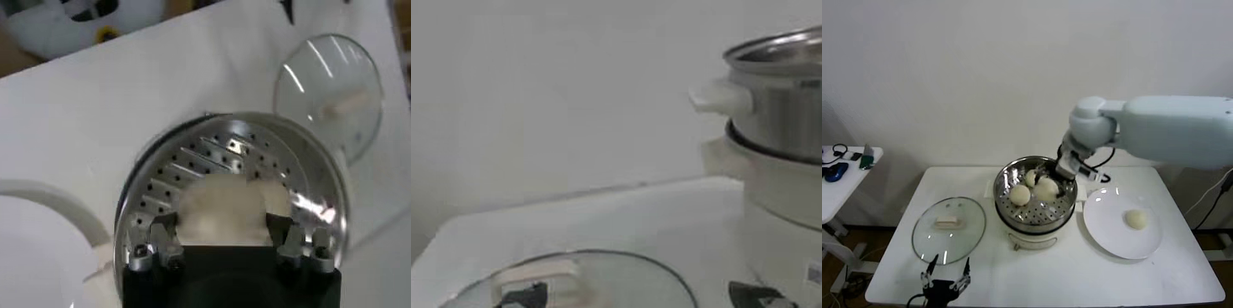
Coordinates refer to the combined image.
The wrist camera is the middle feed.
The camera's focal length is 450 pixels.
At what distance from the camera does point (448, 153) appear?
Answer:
About 0.718 metres from the camera.
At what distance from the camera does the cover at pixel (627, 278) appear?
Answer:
About 0.480 metres from the camera.
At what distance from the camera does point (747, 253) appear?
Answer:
About 0.446 metres from the camera.
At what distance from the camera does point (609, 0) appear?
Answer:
About 0.649 metres from the camera.
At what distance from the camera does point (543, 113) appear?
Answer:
About 0.698 metres from the camera.
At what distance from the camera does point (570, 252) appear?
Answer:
About 0.559 metres from the camera.
